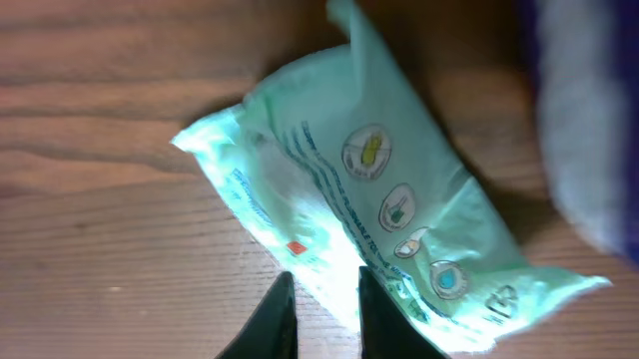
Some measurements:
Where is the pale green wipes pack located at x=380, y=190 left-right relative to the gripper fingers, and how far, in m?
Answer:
Right: 0.020 metres.
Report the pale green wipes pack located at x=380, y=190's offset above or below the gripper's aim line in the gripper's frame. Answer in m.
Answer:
Up: 0.026 metres.
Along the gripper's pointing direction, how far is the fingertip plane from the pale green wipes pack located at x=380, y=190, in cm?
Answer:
1.7 centimetres.
